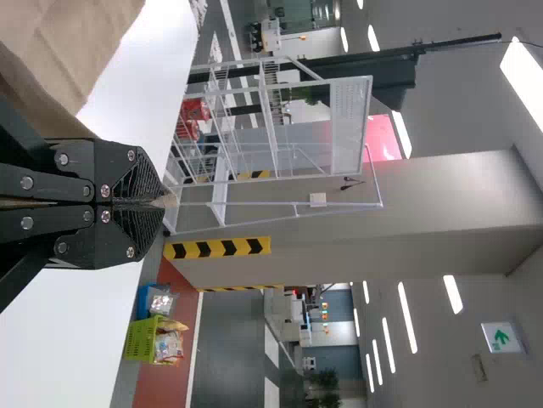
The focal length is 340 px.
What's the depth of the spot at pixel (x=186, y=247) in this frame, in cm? approximately 246.2 centimetres
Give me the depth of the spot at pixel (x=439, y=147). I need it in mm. approximately 4038 millimetres
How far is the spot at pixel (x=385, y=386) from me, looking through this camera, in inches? approximately 348.0 inches
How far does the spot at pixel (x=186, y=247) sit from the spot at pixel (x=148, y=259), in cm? approximately 30.7 centimetres
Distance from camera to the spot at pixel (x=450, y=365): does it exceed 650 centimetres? nope
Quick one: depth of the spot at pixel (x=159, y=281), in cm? approximately 237.3 centimetres
